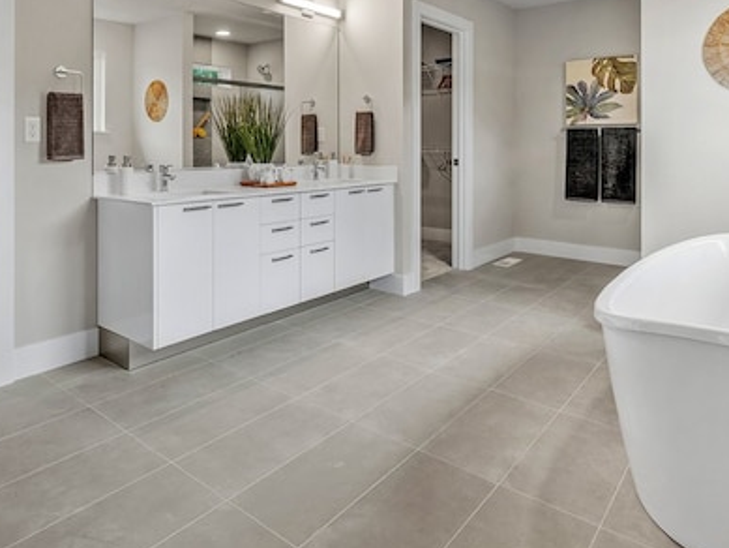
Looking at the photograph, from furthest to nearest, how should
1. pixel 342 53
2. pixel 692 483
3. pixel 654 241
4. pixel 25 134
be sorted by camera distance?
pixel 342 53
pixel 654 241
pixel 25 134
pixel 692 483

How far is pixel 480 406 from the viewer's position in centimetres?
254

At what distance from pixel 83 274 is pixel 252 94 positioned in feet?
5.47

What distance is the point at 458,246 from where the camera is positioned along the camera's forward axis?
540 centimetres

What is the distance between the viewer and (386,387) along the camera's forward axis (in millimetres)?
2743

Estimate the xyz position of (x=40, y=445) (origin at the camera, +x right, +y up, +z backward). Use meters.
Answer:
(-1.21, -0.63, -2.20)

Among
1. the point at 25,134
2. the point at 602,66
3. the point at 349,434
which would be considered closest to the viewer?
the point at 349,434

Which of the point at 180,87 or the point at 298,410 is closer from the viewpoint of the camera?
the point at 298,410

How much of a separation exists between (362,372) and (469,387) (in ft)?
1.76

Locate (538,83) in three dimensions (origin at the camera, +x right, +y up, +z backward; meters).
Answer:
(1.80, 1.97, -5.83)

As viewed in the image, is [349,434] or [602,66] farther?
[602,66]

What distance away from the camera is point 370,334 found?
352cm

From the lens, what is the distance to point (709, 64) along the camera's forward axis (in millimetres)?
2983

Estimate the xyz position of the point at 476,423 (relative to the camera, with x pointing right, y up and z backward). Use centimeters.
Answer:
(46, -60, -239)

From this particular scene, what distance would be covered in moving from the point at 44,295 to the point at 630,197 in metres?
4.90

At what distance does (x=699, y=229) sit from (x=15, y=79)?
3574mm

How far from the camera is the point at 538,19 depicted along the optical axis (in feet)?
18.8

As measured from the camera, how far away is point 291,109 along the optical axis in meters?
4.23

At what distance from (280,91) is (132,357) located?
7.13 ft

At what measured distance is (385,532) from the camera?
5.64ft

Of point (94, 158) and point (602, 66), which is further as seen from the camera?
point (602, 66)

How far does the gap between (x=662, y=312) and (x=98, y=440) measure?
2284mm

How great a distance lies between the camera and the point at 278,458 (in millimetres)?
2117
